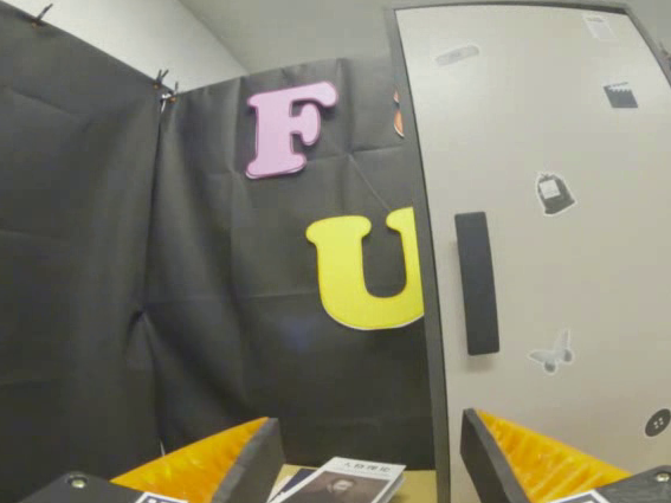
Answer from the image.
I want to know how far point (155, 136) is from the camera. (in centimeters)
115.2 cm
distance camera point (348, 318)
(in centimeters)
90.2 cm
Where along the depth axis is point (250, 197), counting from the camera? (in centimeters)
104.7 cm
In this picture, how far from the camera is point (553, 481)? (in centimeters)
7.8 cm
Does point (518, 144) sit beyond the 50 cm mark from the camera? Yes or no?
No
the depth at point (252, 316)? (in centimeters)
97.6 cm
